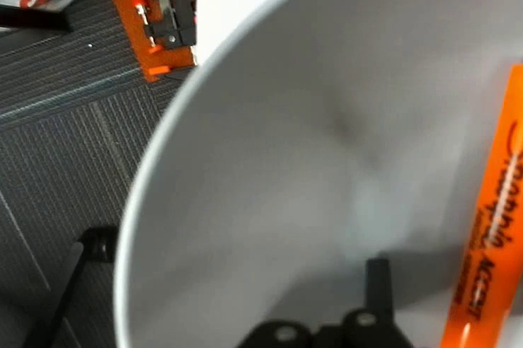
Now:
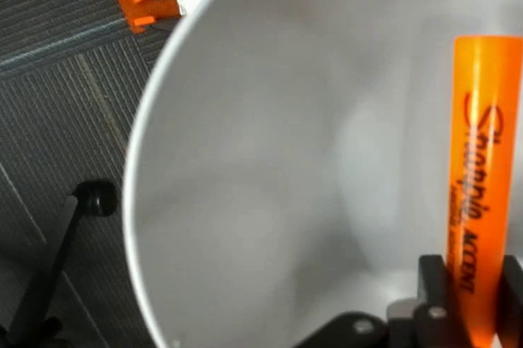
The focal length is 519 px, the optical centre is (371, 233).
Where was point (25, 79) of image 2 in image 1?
[39, 126]
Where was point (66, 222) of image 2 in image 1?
[70, 268]
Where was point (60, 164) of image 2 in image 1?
[68, 210]
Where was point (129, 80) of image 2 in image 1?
[141, 128]
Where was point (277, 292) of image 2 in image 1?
out of view
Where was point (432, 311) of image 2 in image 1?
on the gripper
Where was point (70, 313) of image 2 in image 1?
out of view
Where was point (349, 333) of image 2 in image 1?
on the gripper
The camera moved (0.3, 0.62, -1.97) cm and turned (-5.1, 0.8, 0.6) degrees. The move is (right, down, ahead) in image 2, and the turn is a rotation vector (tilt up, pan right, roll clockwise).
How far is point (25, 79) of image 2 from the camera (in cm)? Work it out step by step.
In image 1: (39, 126)
Lens distortion: small
Corrected for the turn = (39, 126) rotated by (5.1, -0.8, -0.6) degrees = (20, 79)
Shift in x = 20 − 25 = -5 px, too small to triangulate
Depth by eye ≈ 86.6 cm
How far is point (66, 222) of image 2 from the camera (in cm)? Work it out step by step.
In image 1: (70, 268)
Lens distortion: small
Corrected for the turn = (70, 268) rotated by (5.1, -0.8, -0.6) degrees = (61, 225)
Shift in x = 61 − 66 = -5 px, too small to triangulate
Depth by eye ≈ 87.4 cm
